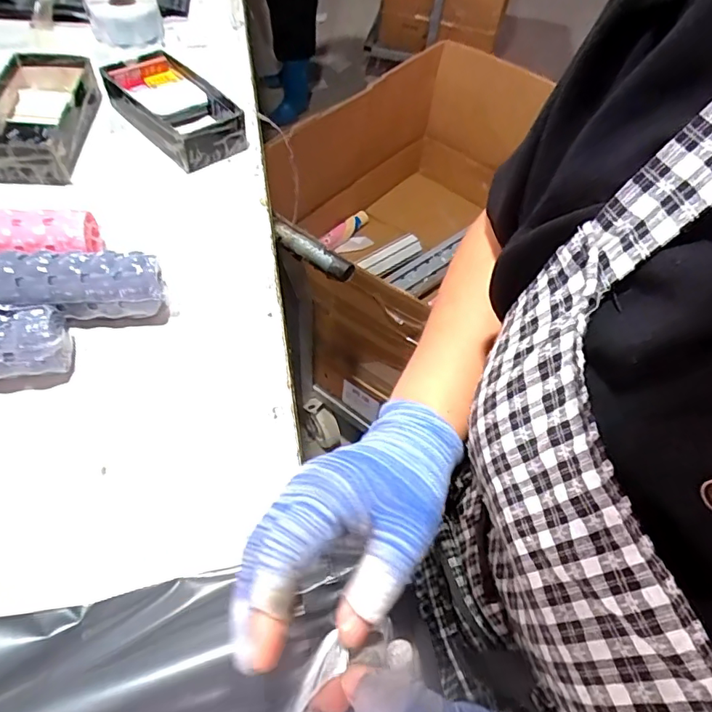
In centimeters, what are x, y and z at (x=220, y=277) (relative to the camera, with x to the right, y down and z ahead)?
(-15.5, -9.0, 58.8)

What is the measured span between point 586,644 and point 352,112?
4.102ft

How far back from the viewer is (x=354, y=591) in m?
0.247

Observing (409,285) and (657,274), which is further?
(409,285)

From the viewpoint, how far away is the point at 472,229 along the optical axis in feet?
1.281

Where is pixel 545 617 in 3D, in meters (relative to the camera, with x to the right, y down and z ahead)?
(0.081, 0.113, 0.220)

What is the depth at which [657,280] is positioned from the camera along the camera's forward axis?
0.190 meters

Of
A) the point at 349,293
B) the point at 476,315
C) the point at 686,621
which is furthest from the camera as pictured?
the point at 349,293

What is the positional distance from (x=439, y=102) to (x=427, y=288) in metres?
0.565

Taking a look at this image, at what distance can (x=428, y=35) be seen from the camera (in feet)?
7.100

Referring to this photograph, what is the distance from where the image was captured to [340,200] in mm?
1455

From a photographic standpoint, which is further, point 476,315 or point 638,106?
point 476,315

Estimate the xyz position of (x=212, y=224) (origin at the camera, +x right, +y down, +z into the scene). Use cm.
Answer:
(-18.5, -16.9, 66.1)

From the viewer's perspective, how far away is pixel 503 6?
2153 mm

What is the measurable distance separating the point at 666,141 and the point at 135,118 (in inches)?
27.38

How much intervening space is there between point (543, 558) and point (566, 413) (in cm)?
6.6

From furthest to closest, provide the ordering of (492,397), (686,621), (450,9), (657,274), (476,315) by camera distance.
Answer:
(450,9), (476,315), (492,397), (657,274), (686,621)

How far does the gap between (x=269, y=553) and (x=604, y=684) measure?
147mm

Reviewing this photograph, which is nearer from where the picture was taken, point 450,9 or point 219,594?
point 219,594

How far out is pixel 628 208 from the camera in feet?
0.655

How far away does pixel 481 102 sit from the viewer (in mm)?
1551

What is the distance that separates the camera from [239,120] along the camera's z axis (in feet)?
2.234

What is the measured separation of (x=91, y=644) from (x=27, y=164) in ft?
1.804
